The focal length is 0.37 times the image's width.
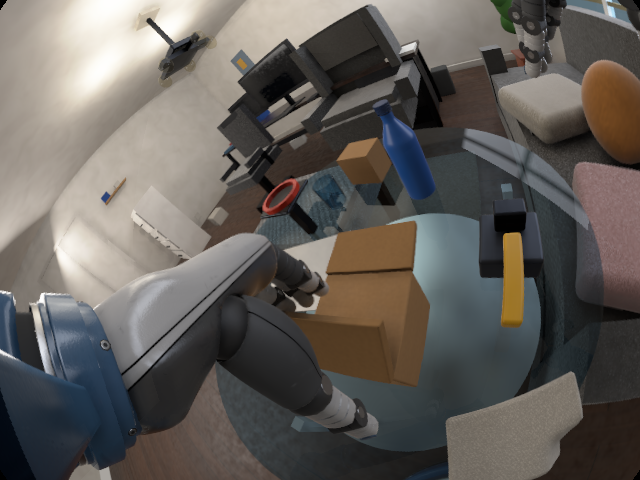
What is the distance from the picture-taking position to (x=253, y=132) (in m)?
2.216

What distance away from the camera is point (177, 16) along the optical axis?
5.145 ft

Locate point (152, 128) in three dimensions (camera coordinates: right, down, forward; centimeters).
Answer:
(-332.6, -221.4, 353.2)

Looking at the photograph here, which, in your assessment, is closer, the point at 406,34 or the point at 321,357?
the point at 321,357

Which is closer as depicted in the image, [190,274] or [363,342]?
[190,274]

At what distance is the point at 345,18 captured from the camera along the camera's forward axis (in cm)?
132.0

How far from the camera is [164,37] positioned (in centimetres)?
135.4

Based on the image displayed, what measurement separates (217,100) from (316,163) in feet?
12.399

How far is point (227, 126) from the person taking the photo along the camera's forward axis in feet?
7.387

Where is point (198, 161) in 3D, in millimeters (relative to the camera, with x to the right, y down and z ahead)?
(-2550, -1648, 4355)

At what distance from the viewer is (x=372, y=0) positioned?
200.8 centimetres

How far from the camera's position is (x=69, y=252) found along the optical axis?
2402mm

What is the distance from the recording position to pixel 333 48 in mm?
1550

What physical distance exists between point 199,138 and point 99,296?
147.34 inches

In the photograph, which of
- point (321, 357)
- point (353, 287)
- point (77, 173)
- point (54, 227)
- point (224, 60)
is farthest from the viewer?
point (224, 60)

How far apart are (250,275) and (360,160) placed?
50.8 centimetres

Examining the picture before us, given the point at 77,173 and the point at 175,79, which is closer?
the point at 77,173

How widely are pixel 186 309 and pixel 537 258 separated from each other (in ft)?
1.193

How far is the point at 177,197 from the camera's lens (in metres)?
4.040

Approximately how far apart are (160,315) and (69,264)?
480.1 centimetres

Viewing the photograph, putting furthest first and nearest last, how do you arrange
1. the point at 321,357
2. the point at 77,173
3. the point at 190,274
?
1. the point at 77,173
2. the point at 321,357
3. the point at 190,274

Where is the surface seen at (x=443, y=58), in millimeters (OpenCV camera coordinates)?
(1767, -2598, 2373)

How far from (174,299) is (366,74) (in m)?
2.155
